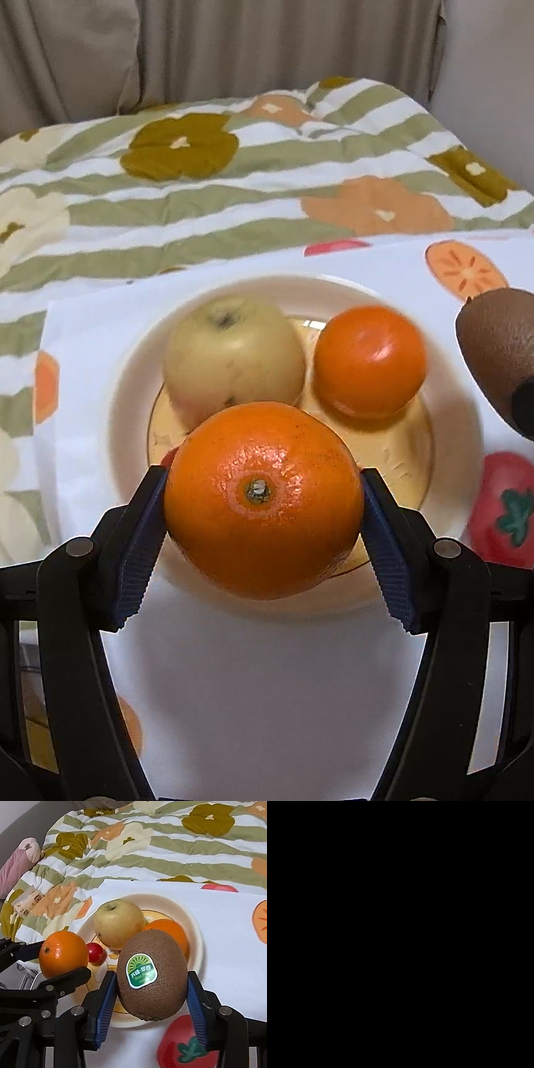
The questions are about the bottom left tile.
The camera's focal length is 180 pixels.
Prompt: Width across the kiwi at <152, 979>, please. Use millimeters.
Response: 44 mm

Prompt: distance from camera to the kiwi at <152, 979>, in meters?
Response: 0.101 m

